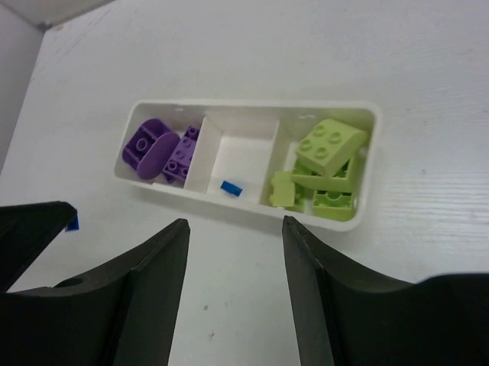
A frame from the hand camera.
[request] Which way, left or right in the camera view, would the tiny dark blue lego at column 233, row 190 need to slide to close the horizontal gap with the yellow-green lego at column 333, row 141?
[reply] right
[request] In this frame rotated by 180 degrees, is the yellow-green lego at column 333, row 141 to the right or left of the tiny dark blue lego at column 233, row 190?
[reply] left
